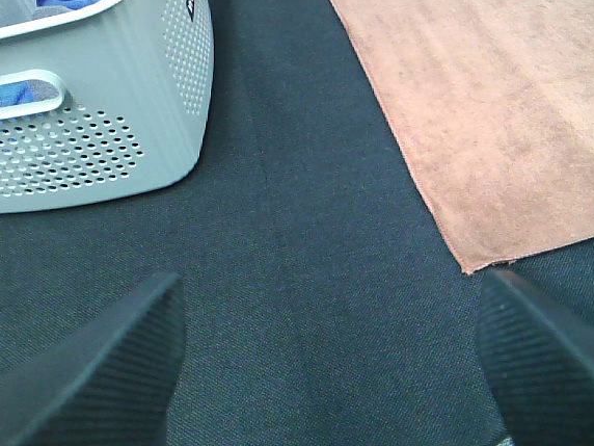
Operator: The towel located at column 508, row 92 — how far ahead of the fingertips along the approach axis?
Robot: 40.0 centimeters
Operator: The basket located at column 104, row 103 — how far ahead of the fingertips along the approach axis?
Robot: 26.3 centimeters
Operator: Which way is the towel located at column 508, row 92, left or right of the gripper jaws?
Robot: Right
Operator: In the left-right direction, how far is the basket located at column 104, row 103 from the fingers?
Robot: Left 15.8 centimeters
